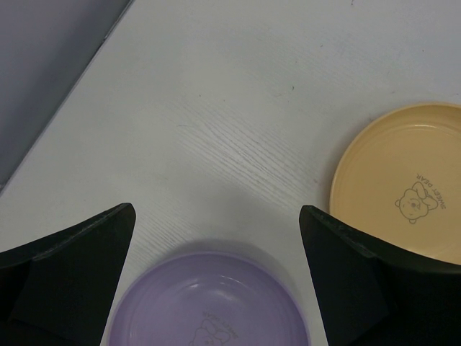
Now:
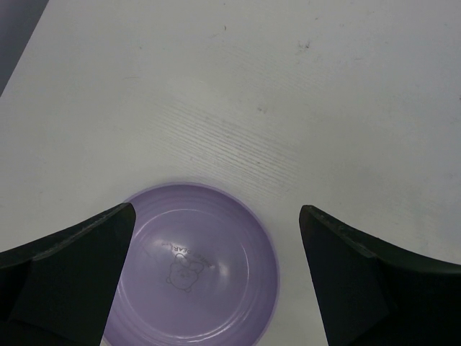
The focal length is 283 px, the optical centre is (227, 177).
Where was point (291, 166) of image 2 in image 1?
hidden
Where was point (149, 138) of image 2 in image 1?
[194, 193]
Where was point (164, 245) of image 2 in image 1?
[192, 309]
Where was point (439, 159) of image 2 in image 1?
out of view
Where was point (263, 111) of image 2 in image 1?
[319, 184]
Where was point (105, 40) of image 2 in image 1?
[163, 81]
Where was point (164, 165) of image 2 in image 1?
[205, 224]
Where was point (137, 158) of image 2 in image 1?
[178, 212]
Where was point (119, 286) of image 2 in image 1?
[139, 342]
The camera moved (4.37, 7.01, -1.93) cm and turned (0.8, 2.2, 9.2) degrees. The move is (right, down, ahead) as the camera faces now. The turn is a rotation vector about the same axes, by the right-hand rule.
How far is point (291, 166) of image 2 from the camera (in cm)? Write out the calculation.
In image 1: hidden, so can't triangulate
Depth by eye ~ 31.2 cm
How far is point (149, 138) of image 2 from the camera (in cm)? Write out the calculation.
In image 1: (194, 193)
Lens distortion: small
Without the rotation = (194, 193) rotated by (-0.8, -2.2, -9.2) degrees = (186, 203)
Parallax in y = 203 - 138 = 65 px
Pixels from centre = 203 - 177 = 26 px
Depth = (focal length * move down - pixels from centre * move ahead) / parallax = (283 * 7.01 - 26 * (-1.93)) / 65 = (1983.83 - (-50.18)) / 65 = 2034.01 / 65 = 31.3 cm
